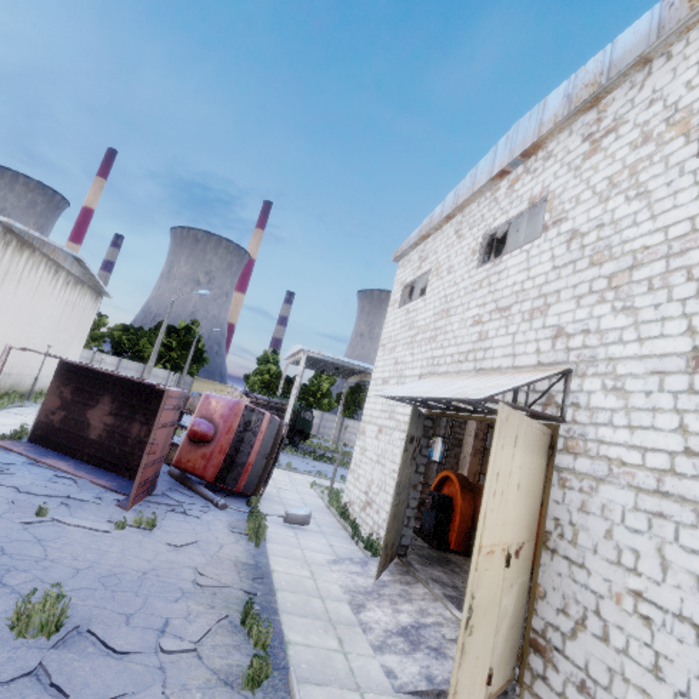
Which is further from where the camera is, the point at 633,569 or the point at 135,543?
the point at 135,543

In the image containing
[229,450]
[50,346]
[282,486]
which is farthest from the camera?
[50,346]

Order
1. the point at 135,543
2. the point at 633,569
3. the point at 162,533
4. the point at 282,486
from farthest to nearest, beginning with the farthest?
the point at 282,486
the point at 162,533
the point at 135,543
the point at 633,569

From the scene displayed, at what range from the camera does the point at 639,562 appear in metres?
6.06

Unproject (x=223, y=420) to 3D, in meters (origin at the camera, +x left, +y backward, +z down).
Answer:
(4.36, -15.98, 2.40)

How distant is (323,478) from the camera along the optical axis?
2696 cm

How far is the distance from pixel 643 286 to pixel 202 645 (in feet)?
27.4

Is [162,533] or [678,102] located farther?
[162,533]

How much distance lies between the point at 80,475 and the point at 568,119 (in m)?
15.7

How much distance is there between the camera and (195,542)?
423 inches

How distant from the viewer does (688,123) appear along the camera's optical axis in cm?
686

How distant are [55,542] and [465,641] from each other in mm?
7594

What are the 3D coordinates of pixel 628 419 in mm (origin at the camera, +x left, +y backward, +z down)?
(-3950, -6707, 959)

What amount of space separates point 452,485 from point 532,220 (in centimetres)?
948

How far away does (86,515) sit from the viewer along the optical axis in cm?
1074

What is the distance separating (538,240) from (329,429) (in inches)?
2202

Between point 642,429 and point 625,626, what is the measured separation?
2431 millimetres

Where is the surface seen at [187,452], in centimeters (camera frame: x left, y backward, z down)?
(557, -1596, 346)

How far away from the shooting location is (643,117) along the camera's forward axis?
25.6ft

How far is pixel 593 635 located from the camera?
646cm

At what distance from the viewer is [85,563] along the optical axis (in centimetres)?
835

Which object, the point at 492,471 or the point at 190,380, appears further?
the point at 190,380

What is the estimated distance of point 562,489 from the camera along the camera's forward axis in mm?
7617
